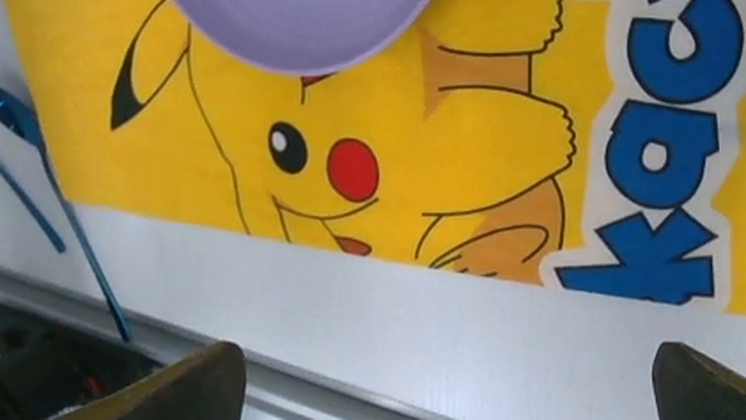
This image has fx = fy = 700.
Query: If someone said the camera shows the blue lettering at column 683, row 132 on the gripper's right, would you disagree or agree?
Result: agree
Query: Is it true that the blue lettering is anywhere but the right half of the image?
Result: no
